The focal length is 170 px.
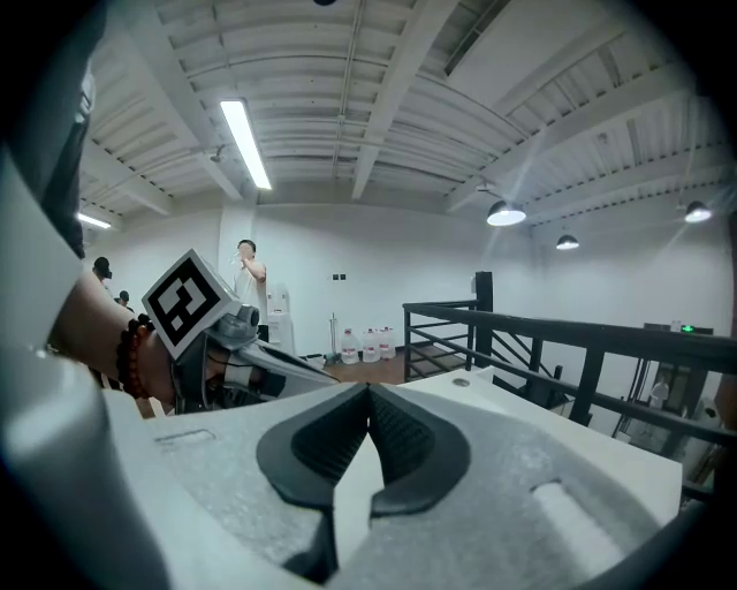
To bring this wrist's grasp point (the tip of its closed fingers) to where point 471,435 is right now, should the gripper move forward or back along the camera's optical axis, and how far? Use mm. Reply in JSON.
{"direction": "back", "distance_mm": 56}

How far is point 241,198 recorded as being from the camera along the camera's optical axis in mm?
2094

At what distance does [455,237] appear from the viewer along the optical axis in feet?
10.640

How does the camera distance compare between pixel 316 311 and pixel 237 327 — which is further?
pixel 316 311

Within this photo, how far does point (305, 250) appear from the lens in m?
2.584

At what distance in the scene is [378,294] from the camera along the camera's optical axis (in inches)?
114.41

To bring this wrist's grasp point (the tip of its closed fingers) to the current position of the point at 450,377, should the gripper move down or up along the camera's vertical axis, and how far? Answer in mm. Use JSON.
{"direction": "down", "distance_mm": 259}

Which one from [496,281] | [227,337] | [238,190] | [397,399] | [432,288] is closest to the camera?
[397,399]

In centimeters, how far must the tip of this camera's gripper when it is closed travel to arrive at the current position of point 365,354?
272.5

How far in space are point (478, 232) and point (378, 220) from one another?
91.96 inches

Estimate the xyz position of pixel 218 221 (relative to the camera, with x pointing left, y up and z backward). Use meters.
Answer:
(2.456, 1.238, -2.141)

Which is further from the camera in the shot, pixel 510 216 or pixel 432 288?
pixel 432 288

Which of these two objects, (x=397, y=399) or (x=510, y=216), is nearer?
(x=397, y=399)

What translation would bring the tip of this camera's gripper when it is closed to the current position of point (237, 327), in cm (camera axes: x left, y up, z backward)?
(11.1, 2.7, -2.5)

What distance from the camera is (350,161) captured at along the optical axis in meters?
2.127

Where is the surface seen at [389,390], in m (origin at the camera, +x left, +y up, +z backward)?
(-0.011, -0.053, -0.095)

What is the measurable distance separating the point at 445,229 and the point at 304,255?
104.95 inches

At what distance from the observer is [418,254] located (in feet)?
10.027

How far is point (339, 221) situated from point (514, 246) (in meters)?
4.393

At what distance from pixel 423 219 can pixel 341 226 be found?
5.060 ft

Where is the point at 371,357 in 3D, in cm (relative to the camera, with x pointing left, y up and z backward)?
(-0.7, -94.5, -270.4)

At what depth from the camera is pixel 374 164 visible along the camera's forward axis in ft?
7.276

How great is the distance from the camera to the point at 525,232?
12.695ft

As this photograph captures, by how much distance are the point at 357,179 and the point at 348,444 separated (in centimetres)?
269.0

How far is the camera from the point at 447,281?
10.577ft

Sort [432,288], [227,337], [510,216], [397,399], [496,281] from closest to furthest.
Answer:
[397,399], [227,337], [510,216], [432,288], [496,281]

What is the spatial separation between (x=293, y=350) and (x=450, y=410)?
2.836 meters
